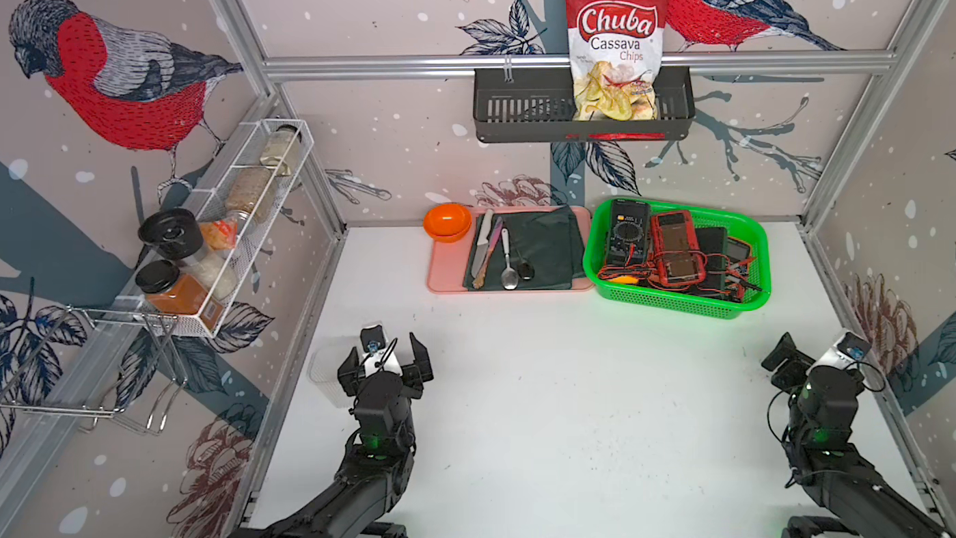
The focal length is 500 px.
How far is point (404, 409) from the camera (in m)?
0.687
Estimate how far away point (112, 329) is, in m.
0.612
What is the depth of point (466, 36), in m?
0.932
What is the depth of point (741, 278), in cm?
102.2
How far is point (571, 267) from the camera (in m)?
1.126
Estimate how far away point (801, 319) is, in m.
1.061
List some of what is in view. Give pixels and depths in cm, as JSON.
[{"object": "orange bowl", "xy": [444, 223], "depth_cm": 117.9}, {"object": "gold-handled knife", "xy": [482, 249], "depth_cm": 117.0}, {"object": "white wire spice rack", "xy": [191, 278], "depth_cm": 63.5}, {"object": "dark green cloth", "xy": [548, 239], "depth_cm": 118.3}, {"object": "black-lid spice jar", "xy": [175, 234], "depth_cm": 62.7}, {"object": "amber spice jar", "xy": [166, 290], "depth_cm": 60.4}]
